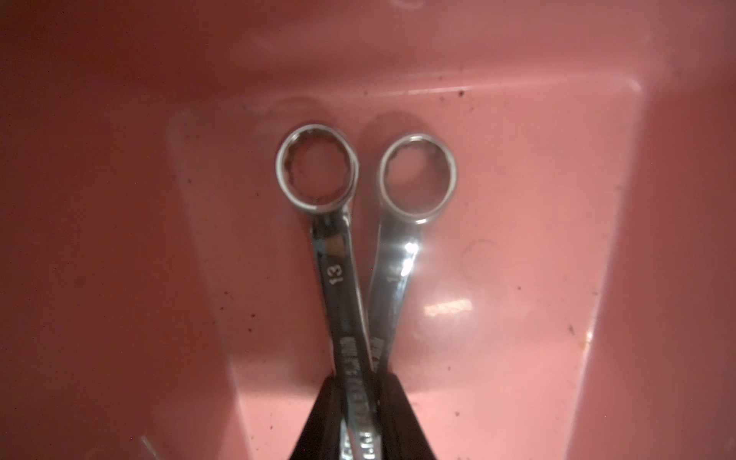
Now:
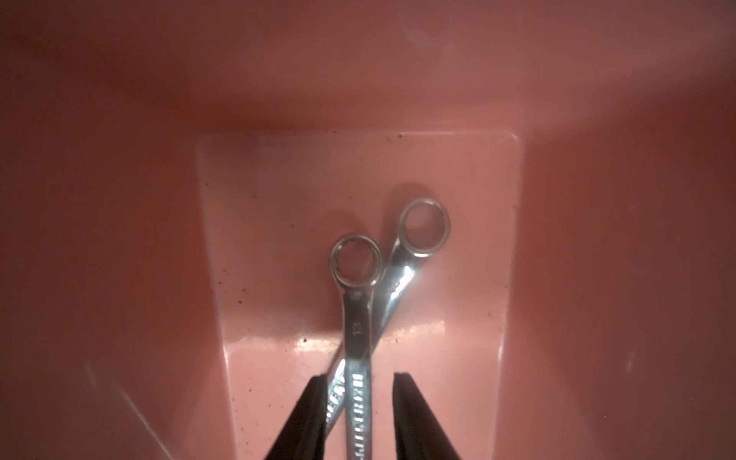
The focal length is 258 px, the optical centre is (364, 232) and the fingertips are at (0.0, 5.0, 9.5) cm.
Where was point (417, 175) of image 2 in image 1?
[481, 148]
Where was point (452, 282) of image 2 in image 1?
[522, 290]
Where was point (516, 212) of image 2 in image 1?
[621, 195]
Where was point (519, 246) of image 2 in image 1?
[618, 244]
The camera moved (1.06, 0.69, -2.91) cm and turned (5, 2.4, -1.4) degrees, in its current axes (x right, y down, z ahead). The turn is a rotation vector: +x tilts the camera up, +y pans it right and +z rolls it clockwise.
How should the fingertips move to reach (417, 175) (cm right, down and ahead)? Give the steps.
Same point in image 1: (481, 148)
Lens distortion: small
Corrected for the turn = (481, 148) rotated by (-5, -2.4, 1.4) degrees = (467, 176)
Shift in x = 467 - 417 = 50 px
Pixels from centre = 467 - 364 = 103 px
Depth = (focal length * move right - pixels from centre * move ahead) / shift = (258 * 1.06 - 103 * (-2.91)) / 50 = (273.48 - (-299.73)) / 50 = 573.21 / 50 = 11.5 cm
Right of the camera = (x - centre x) * depth / focal length = (417 - 364) * 11.5 / 258 = 2.4 cm
Down from the camera = (y - centre y) * depth / focal length = (175 - 232) * 11.5 / 258 = -2.5 cm
Offset = (right, down, depth) - fingertips = (2.4, -2.5, 11.5) - (0.0, 5.0, 9.5) = (2.4, -7.5, 2.0) cm
Between the fingers? no
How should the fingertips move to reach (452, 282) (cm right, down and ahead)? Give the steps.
Same point in image 1: (522, 290)
Lens distortion: small
Corrected for the turn = (522, 290) rotated by (-5, -2.4, 1.4) degrees = (509, 316)
Shift in x = 509 - 452 = 57 px
Pixels from centre = 509 - 364 = 145 px
Depth = (focal length * move right - pixels from centre * move ahead) / shift = (258 * 1.06 - 145 * (-2.91)) / 57 = (273.48 - (-421.95)) / 57 = 695.43 / 57 = 12.2 cm
Right of the camera ~ 4.2 cm
Down from the camera ~ 2.2 cm
Offset = (right, down, depth) - fingertips = (4.2, 2.2, 12.2) - (0.0, 5.0, 9.5) = (4.2, -2.8, 2.7) cm
Between the fingers? no
